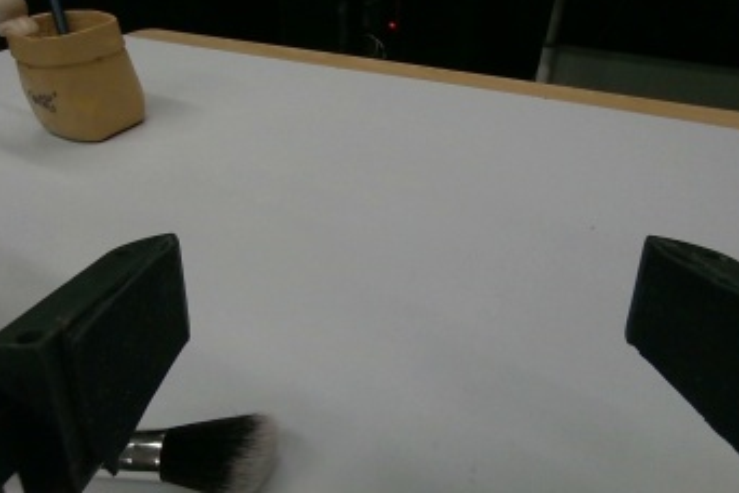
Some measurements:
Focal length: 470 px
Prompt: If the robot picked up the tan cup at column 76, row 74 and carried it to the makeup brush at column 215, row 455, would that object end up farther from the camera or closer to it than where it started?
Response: closer

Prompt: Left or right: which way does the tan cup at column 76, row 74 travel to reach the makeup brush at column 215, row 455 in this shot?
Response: right

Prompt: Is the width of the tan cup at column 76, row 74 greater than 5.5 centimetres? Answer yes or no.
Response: yes

